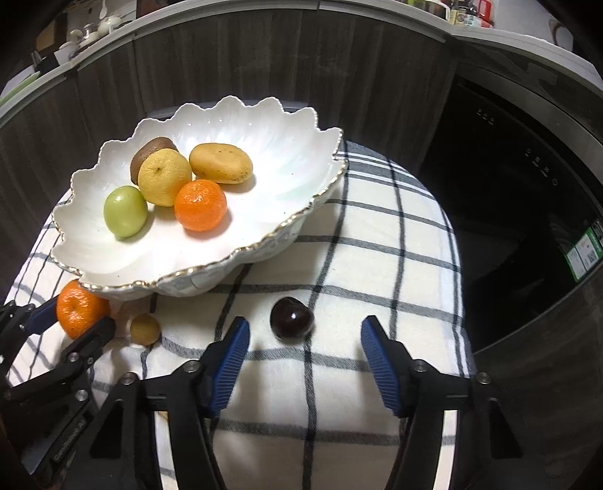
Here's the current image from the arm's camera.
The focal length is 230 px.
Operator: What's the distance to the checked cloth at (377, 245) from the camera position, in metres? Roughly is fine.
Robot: Roughly 0.20 m.
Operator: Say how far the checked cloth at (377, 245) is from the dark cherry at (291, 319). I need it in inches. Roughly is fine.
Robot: My estimate is 4 in.
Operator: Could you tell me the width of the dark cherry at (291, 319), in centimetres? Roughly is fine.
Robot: It's about 3 cm across.
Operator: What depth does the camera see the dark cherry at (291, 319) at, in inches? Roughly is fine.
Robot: Roughly 5 in.
